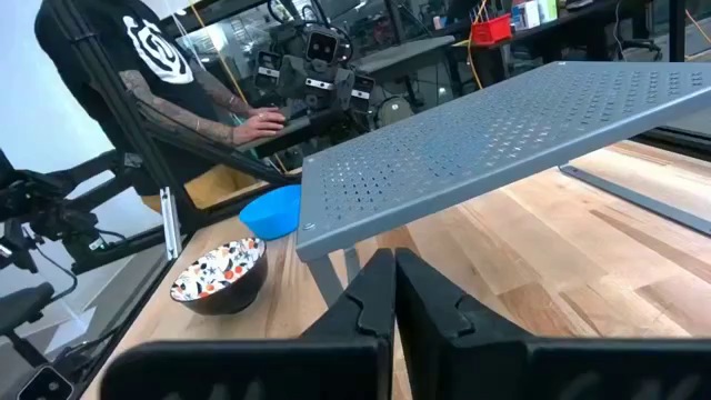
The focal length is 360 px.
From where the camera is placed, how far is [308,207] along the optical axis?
28.0 cm

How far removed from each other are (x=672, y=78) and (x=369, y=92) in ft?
1.28

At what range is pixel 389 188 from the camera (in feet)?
0.86

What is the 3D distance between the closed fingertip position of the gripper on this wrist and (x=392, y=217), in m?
0.12

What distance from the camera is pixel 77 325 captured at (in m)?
2.06

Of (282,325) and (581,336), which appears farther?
(282,325)

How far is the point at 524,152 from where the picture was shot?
9.31 inches

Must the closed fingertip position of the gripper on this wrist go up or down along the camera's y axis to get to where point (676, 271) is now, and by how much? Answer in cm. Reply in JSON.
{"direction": "down", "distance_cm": 3.6}

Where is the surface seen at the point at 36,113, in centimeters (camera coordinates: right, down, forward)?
(-193.7, -52.7, 213.7)

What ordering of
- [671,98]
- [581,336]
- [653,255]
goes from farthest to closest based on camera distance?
1. [653,255]
2. [581,336]
3. [671,98]

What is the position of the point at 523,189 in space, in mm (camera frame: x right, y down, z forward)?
(211, -16, 463)

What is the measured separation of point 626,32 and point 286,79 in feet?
8.96

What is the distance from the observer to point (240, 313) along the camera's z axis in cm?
43.4

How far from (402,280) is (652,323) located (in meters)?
0.26

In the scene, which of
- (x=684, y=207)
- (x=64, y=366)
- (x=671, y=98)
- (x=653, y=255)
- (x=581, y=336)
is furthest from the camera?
(x=64, y=366)

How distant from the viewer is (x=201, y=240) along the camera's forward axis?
70.6 centimetres

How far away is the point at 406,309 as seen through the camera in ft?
0.27

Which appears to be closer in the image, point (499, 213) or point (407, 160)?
point (407, 160)

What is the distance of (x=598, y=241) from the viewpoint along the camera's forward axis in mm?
335

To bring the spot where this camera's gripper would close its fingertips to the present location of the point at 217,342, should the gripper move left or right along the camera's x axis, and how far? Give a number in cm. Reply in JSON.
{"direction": "left", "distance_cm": 2.4}

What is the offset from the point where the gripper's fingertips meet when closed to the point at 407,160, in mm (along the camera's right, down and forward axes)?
(29, -53, 194)

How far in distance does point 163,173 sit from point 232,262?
345 mm

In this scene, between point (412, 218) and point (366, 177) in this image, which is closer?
point (412, 218)

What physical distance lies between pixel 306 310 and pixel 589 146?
1.009 ft

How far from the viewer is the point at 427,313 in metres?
0.07

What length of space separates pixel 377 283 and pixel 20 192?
0.90 meters

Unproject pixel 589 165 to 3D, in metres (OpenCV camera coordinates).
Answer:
(0.297, -0.048, 0.463)
